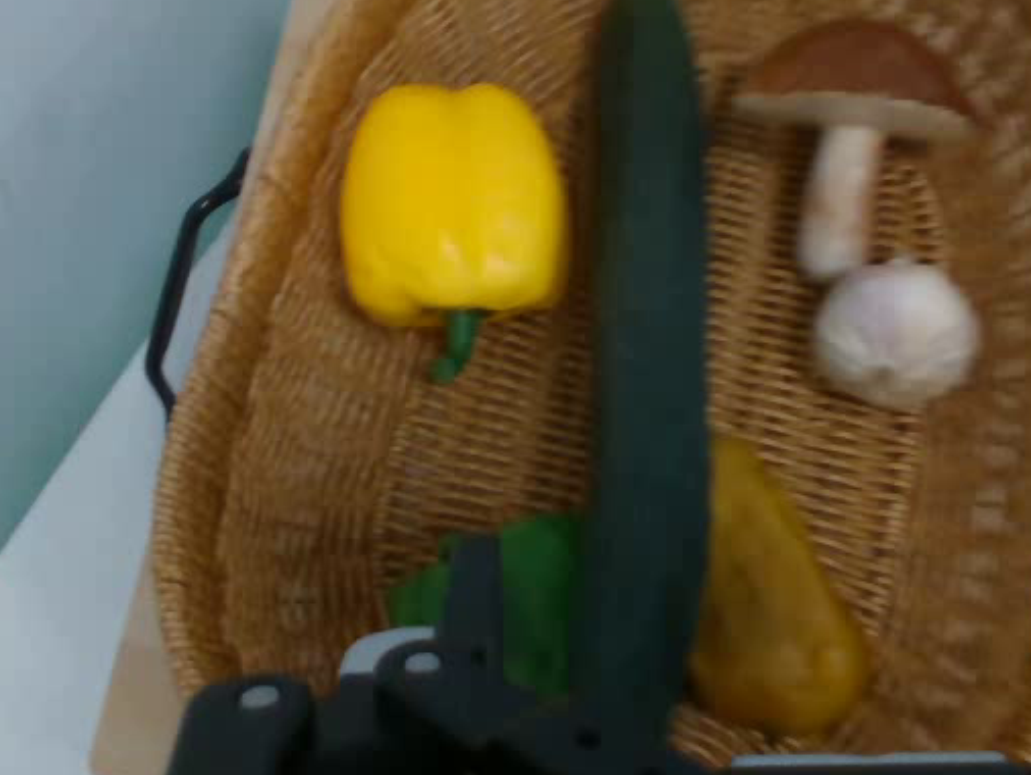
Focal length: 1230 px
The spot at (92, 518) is 0 inches above the work surface.
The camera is 16 inches above the work surface.
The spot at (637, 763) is 11 inches above the work surface.
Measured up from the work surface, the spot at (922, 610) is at 0 inches.
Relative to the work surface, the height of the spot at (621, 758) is 11 inches.
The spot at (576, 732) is 11 inches above the work surface.
